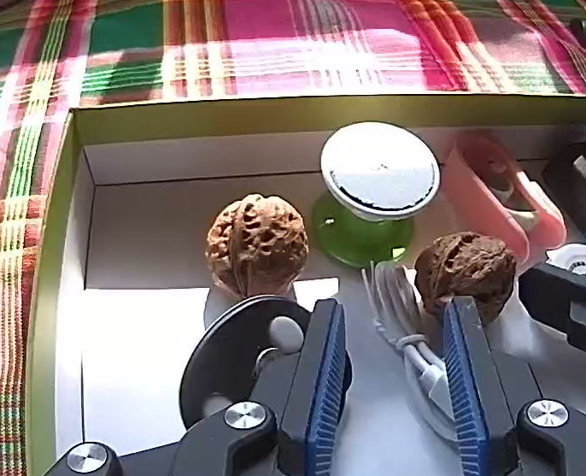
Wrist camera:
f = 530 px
Question: Quick one: the spot at (566, 447) or the spot at (413, 192), which is farther out from the camera? Answer in a sentence.
Answer: Between the spot at (413, 192) and the spot at (566, 447), the one lying at greater depth is the spot at (413, 192).

Question: How far does the camera sit from the spot at (141, 226)? Report lengths in m. Answer in a sentence.
Answer: From where the picture was taken, the spot at (141, 226) is about 0.165 m away.

Question: Camera-to-spot at (347, 49) range? Report lengths in m. Answer in a sentence.
Answer: The distance between the lens and the spot at (347, 49) is 0.230 m.

Question: The spot at (556, 255): more than 0.2 m from the lens or not?
Answer: No.

Question: What's the depth of the spot at (535, 323) in this frame? Report lengths in m. Answer in a sentence.
Answer: The spot at (535, 323) has a depth from the camera of 0.155 m.

Question: Say the depth of the spot at (124, 363). Report lengths in m. Answer in a sentence.
Answer: The camera is separated from the spot at (124, 363) by 0.140 m.

Question: I'd like to know the distance between the spot at (535, 323) and the spot at (141, 226). Report lengths in m. Answer in a sentence.
Answer: From the spot at (535, 323) to the spot at (141, 226) it is 0.130 m.

